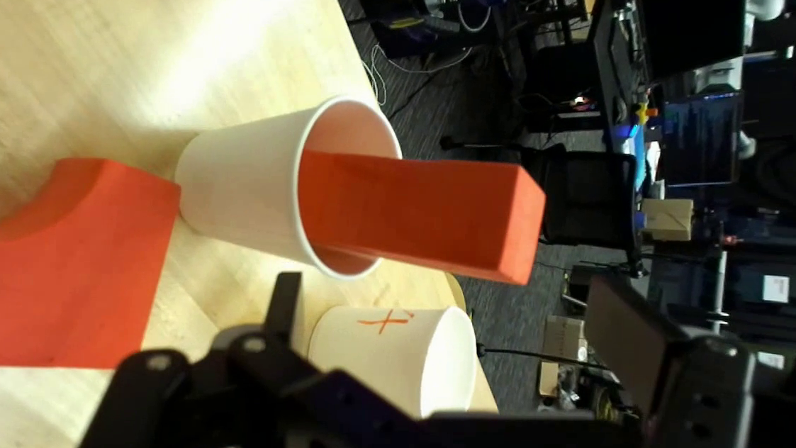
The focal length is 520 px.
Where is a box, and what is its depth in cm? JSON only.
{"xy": [670, 211], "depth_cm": 293.0}
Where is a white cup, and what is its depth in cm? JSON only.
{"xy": [239, 165], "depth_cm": 22.0}
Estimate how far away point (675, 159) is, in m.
3.004
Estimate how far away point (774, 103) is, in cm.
494.2
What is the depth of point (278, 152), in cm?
20.4
